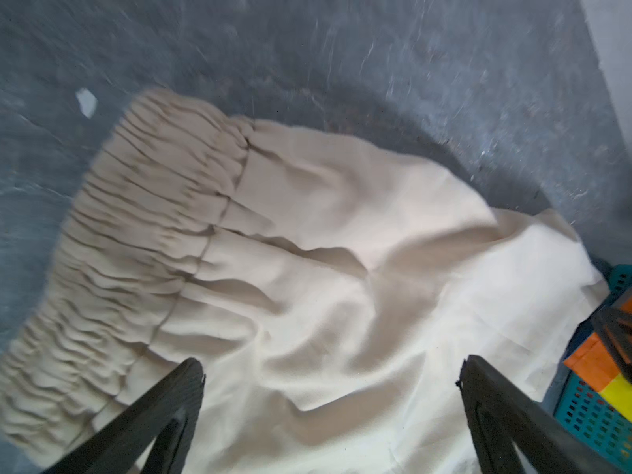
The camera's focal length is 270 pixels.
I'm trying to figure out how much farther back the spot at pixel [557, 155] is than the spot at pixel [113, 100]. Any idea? 6 inches.
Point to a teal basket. [595, 427]
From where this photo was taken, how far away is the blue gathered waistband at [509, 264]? I can't spot any blue gathered waistband.
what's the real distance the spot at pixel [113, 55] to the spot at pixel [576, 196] 19 inches.
